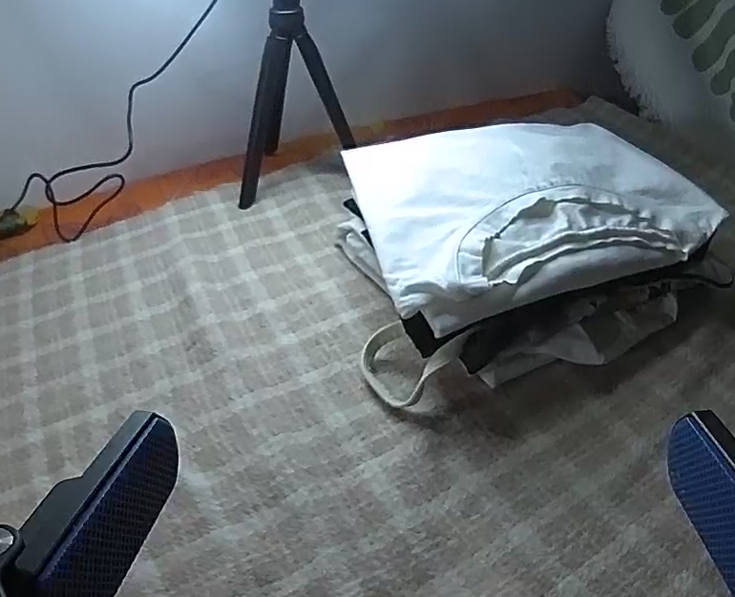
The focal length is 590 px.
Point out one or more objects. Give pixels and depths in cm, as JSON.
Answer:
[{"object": "white folded garment", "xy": [511, 194], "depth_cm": 37.5}, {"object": "beige checked bedspread", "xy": [148, 374], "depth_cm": 36.2}, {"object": "black tripod", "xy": [282, 20], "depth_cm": 45.7}]

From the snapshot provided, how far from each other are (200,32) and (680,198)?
457mm

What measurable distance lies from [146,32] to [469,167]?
0.34 meters

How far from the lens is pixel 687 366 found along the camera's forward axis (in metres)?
0.36

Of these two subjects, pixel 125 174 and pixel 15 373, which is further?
pixel 125 174

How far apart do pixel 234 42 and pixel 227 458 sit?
0.41 metres

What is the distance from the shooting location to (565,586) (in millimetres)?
253

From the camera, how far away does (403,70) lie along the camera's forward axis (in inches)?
25.68

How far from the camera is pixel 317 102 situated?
0.63 m

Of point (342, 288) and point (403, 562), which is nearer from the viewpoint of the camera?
point (403, 562)

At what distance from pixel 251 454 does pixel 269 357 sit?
7.9cm

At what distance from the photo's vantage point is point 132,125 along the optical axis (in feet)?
1.77

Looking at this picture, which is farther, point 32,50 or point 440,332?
point 32,50

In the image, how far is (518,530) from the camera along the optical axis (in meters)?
0.28

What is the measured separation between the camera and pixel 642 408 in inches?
13.12

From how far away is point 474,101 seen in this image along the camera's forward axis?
2.398 ft

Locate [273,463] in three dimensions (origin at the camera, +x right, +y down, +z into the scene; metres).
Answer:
(-0.053, 0.091, 0.312)

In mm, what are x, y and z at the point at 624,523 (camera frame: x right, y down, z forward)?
(134, 124, 276)
